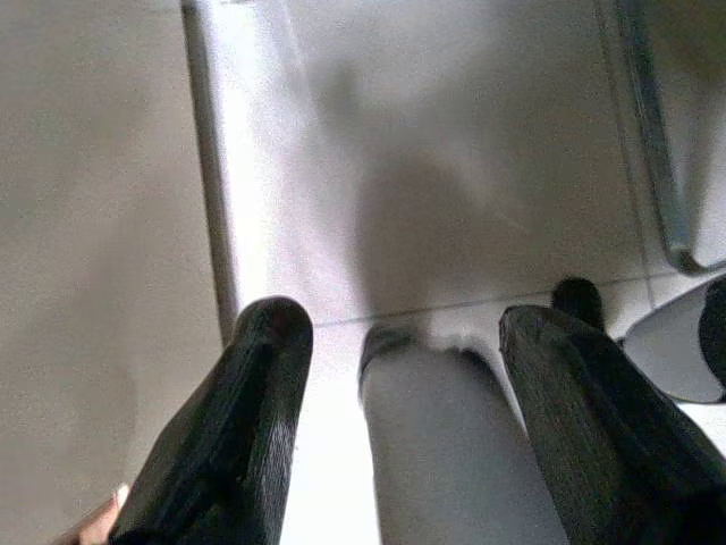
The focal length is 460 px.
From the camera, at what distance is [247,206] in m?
0.617

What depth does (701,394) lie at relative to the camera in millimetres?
323

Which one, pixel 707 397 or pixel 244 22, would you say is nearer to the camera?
pixel 707 397

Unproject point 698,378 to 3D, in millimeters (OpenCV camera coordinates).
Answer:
(233, 75, 323)

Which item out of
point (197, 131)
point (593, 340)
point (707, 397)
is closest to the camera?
point (593, 340)

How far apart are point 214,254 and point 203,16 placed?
32.1cm

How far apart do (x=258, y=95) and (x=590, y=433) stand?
0.637m

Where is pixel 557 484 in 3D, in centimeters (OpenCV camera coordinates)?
(3.3, 3.7, 8.0)

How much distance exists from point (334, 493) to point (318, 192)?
0.397 metres

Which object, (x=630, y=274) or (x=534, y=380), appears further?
(x=630, y=274)

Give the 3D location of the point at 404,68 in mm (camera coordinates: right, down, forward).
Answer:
(51, -271, 617)

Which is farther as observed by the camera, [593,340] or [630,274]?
[630,274]

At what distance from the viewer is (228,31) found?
0.620 m

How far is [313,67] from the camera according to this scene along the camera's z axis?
24.41 inches

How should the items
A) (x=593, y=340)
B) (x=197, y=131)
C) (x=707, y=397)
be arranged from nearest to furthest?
(x=593, y=340)
(x=707, y=397)
(x=197, y=131)

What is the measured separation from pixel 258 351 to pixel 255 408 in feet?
0.041

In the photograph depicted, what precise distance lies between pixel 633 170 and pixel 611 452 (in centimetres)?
63.9

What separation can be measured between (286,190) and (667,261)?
508mm

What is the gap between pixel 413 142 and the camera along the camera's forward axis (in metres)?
0.616

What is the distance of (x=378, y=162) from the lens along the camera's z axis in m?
0.616

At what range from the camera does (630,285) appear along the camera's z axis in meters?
0.600

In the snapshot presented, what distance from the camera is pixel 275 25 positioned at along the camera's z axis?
2.037 feet

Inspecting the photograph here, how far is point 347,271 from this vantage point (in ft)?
2.022
